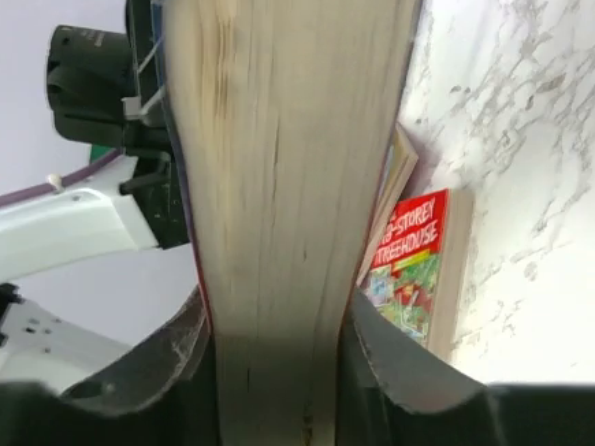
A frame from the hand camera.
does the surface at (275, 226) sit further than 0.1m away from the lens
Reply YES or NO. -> NO
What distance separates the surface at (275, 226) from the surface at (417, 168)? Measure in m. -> ~0.461m
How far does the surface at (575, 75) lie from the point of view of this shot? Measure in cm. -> ~35.8cm
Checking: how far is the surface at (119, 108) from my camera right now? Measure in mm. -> ~325mm
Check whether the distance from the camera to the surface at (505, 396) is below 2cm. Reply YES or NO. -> NO
